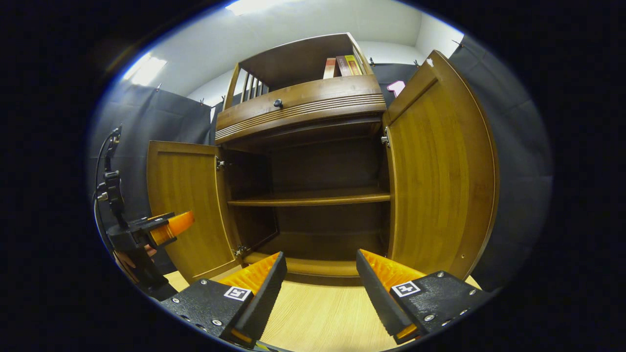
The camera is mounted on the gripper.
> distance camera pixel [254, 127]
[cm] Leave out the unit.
45.4
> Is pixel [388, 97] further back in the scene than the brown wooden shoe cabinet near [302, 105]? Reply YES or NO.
YES.
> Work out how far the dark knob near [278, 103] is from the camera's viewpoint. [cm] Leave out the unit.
40.5
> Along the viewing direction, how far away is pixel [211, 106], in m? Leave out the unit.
1.281
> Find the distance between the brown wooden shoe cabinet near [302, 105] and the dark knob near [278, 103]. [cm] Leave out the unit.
7.6
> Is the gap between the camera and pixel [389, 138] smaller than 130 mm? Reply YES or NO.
NO.
